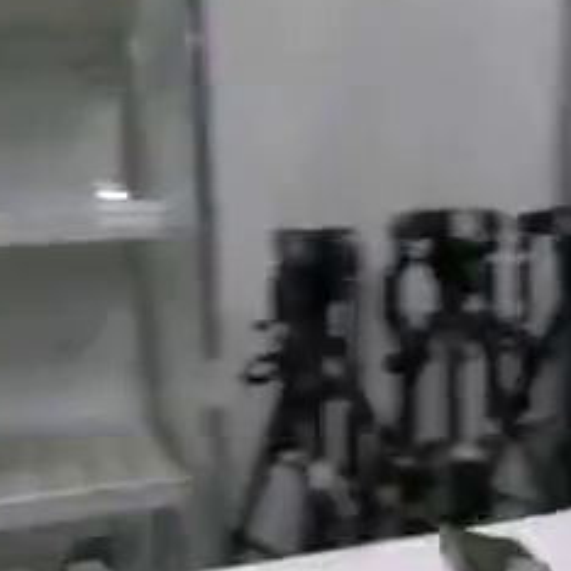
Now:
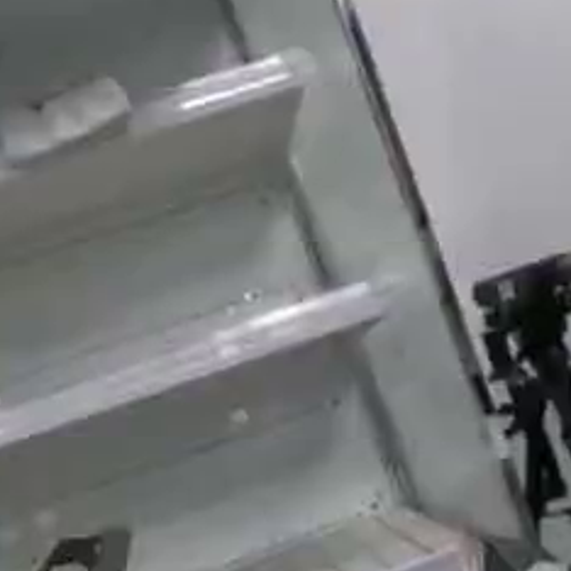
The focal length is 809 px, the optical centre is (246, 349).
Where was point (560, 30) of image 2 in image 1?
[448, 0]
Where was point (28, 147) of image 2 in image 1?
out of view
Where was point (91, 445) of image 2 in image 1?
out of view
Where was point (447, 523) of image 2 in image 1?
[168, 452]
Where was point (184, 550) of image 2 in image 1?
out of view
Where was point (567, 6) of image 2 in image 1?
out of view
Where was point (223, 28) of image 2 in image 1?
out of view
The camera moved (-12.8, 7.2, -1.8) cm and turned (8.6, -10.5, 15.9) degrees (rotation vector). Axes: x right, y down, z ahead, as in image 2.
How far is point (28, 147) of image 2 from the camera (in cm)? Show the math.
In image 1: out of view, so can't triangulate
Depth by eye ≈ 106.0 cm
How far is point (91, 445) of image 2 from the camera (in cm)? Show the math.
In image 1: out of view, so can't triangulate
Depth by eye ≈ 138.2 cm
